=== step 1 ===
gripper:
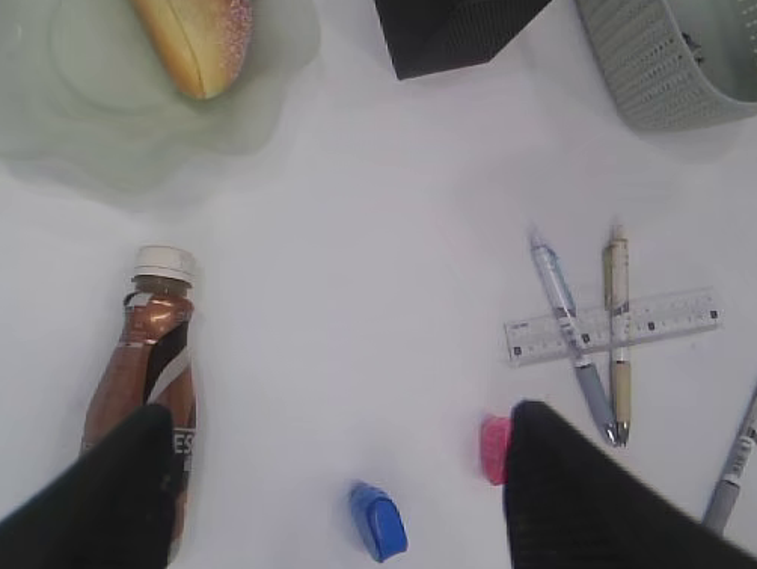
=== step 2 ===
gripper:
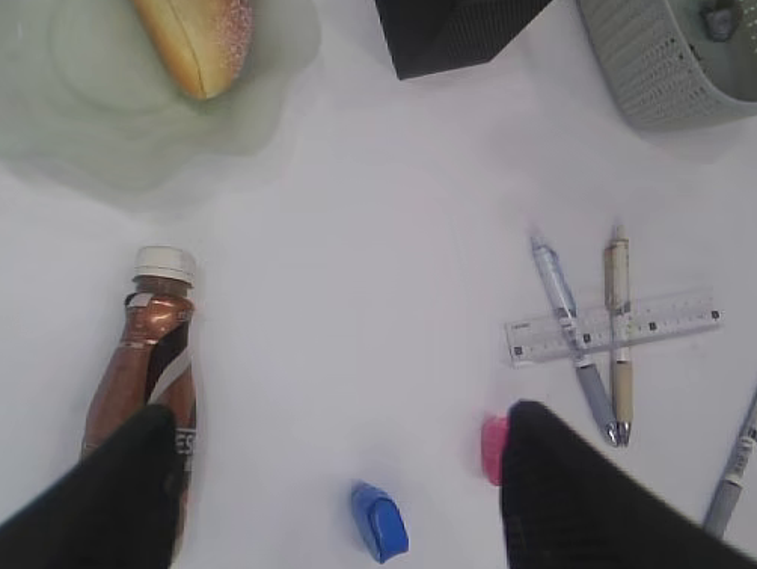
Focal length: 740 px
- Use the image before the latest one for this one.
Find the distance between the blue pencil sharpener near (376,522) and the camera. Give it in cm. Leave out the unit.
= 41.1
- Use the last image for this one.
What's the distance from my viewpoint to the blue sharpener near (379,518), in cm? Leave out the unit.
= 41.0
